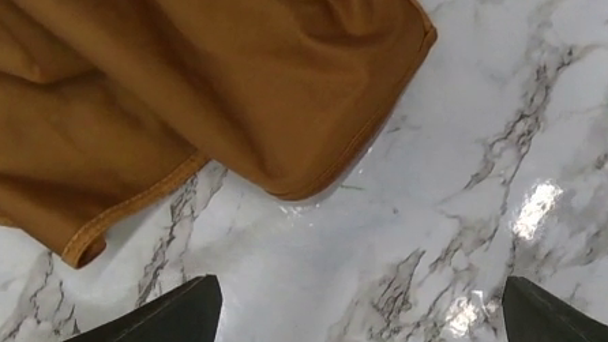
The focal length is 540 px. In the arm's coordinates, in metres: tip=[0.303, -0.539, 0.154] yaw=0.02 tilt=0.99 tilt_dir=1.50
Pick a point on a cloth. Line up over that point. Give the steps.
Cloth: pixel (138, 34)
Spot straight below the gripper: (337, 285)
Gap right in the image ≈ -0.082 m
Gap up in the image ≈ 0.099 m
Image right, in the arm's axes = (cos(yaw), sin(yaw)) = (cos(0.02), sin(0.02)) = (1.000, 0.020)
Image up, in the arm's axes = (-sin(yaw), cos(yaw)) = (-0.020, 1.000)
Move = gap right × image right + gap up × image up = -0.082 × (1.000, 0.020) + 0.099 × (-0.020, 1.000) = (-0.084, 0.097) m
Goal = tip + move = (0.303, -0.539) + (-0.084, 0.097) = (0.219, -0.442) m
Distance to move = √((-0.084)² + 0.097²) = 0.128 m
Lined up to begin with (within 0.02 m)? 0.128 ≥ 0.02, so no
